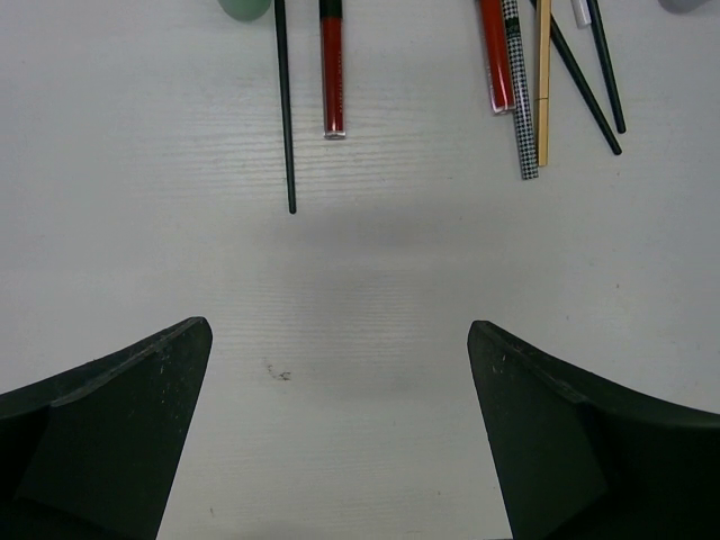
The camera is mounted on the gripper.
Query: Is the camera more than 600 mm away from point <458, 217>?
Result: No.
Query: How far away from the viewer does point <173, 453> sit? Roughly is fine.
Result: 121 mm.
Query: Please estimate how far point <458, 217> lies from point <173, 453>. Roughly is fine.
Result: 215 mm.
Query: Point <482, 318> — depth? Roughly is fine.
Result: 293 mm.
Query: How far is point <478, 269> from where the picture was taken? Roughly is fine.
Result: 287 mm.
Query: Find the distance between point <465, 134> and the camera. Roughly is fine.
Result: 271 mm.
